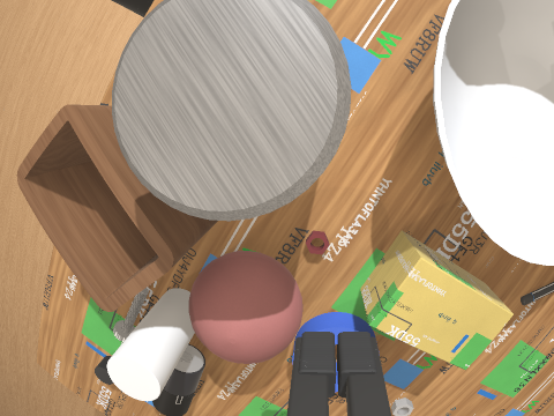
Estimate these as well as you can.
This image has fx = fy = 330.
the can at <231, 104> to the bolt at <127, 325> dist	21.4 cm
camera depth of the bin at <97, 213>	18.2 cm
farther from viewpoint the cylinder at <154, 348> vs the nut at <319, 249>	The nut
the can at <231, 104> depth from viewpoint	8.7 cm
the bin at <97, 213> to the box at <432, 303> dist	19.9 cm
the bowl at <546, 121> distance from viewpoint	16.5 cm
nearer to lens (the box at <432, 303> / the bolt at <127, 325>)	The box
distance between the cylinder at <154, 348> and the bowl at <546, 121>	28.1 cm
